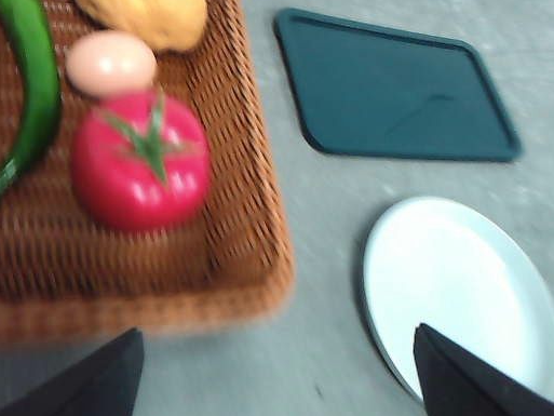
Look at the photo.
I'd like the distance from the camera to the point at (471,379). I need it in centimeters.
It's 9.1 centimeters away.
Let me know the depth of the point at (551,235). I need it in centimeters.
Its depth is about 49.8 centimeters.
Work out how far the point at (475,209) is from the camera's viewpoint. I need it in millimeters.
The depth is 472 millimeters.
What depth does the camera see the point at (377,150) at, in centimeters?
44.3 centimeters, roughly.
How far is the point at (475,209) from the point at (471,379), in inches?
~16.2 inches
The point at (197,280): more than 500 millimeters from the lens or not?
no
